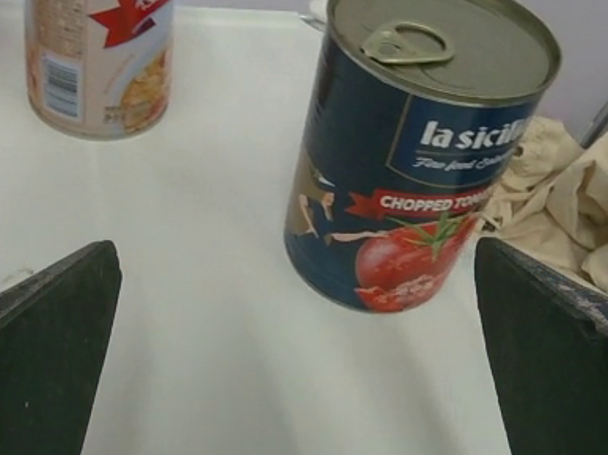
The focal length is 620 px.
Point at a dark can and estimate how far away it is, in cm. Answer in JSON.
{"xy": [439, 68], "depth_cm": 18.0}
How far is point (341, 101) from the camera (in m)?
0.19
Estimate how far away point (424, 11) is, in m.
0.20
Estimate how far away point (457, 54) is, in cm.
18.7
